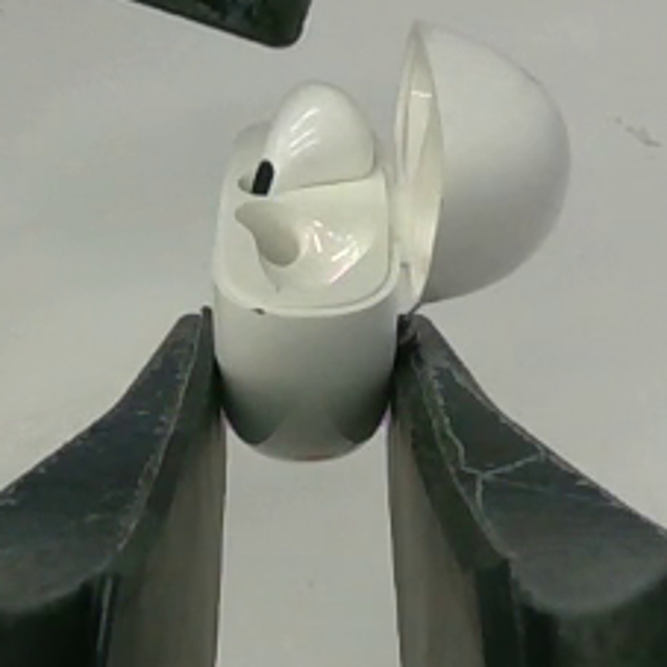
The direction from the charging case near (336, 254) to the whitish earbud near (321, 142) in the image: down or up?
Up
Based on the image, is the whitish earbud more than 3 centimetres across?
No
